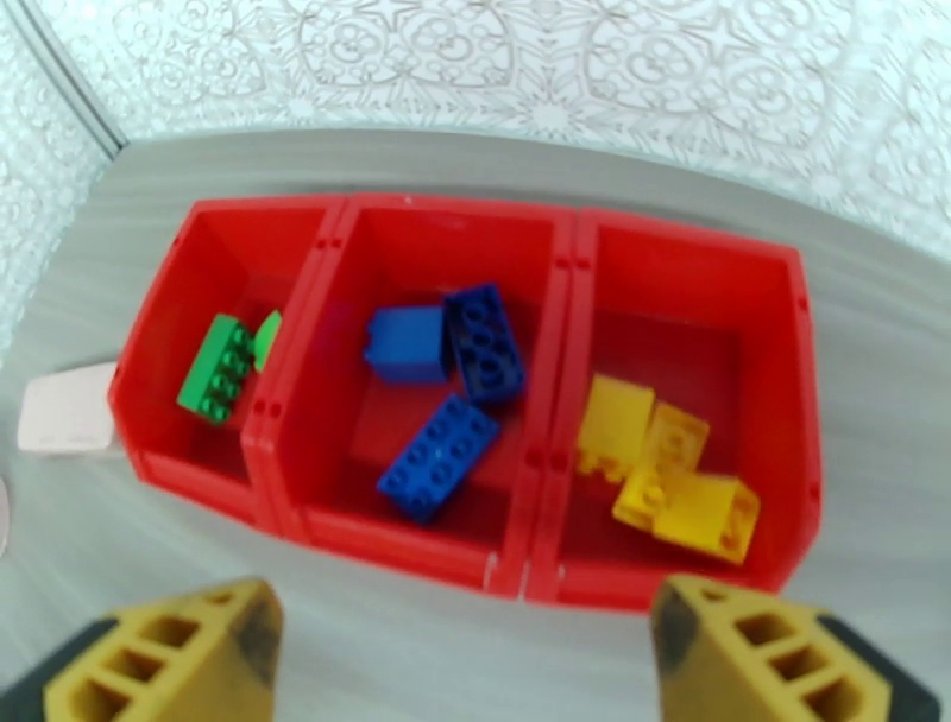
> If you walked around to the far side and faced the camera, would the square yellow brick at pixel x=618, y=410 be on your right or left relative to the blue lego at pixel x=408, y=352?
Left
> Which side of the blue studded plastic brick at pixel x=427, y=472, left or right in the image, would need padding to protect it from a sideways knock against the green lego at pixel x=219, y=369?
Left
> After rotating the image a quarter turn to the left, would the blue lego at pixel x=408, y=352 sit below or above the square yellow brick at pixel x=618, y=410?
Below
> If the green lego at pixel x=219, y=369 were moved to the opposite side of the gripper, would it then be to the left of the gripper from the camera's view?
No
